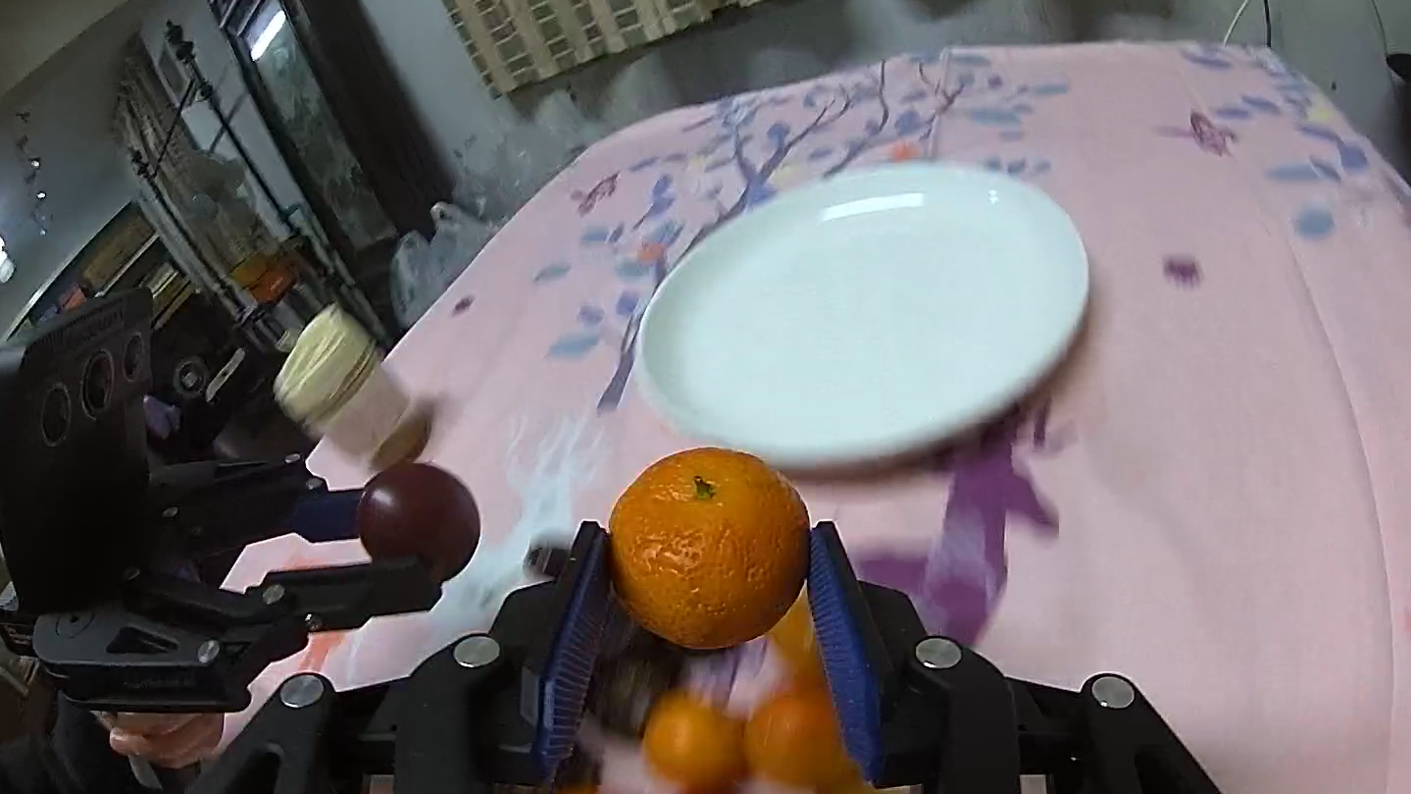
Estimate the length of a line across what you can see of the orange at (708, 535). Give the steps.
True span ≈ 4.4 cm
Edges: (708, 449), (708, 649)
Span in the image = 649 - 449 = 200 px
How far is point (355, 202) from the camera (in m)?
1.55
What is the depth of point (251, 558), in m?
0.42
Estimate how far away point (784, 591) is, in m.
0.12
